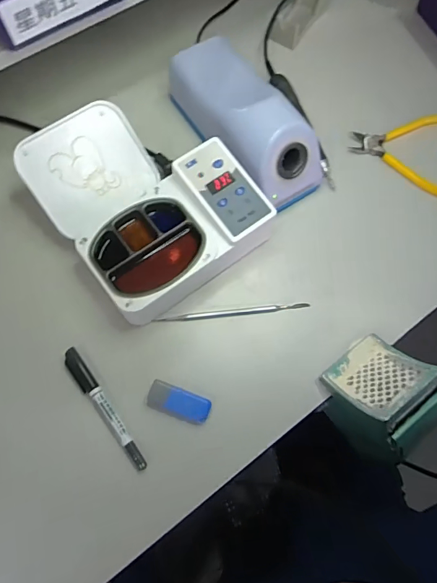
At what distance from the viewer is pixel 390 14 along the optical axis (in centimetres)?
61.0

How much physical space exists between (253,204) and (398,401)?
0.233 m

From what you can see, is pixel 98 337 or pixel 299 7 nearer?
pixel 98 337

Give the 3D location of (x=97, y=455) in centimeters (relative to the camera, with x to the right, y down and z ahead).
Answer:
(-14.1, 19.1, 48.9)

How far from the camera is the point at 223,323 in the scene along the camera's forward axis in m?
0.467

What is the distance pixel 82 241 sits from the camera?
425mm

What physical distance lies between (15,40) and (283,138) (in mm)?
265

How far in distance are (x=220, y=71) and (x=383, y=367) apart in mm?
363

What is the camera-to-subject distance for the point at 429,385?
368 mm

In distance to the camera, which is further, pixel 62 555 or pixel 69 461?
pixel 69 461

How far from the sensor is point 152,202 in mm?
439

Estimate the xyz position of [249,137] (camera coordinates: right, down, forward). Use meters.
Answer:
(0.033, -0.164, 0.447)

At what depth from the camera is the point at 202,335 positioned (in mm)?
464

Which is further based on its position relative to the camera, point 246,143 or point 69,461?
point 69,461

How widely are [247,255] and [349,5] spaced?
43.6 cm

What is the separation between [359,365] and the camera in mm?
430

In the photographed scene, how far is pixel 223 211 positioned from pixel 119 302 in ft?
0.458

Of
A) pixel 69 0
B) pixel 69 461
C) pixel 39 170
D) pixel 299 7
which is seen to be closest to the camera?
pixel 69 0

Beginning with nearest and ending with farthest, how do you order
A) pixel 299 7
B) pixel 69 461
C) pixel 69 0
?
pixel 69 0, pixel 69 461, pixel 299 7

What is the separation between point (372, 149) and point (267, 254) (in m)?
0.197

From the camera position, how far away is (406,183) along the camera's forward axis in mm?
524

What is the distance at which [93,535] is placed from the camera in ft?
1.494

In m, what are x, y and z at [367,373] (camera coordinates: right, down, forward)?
(0.148, 0.082, 0.418)
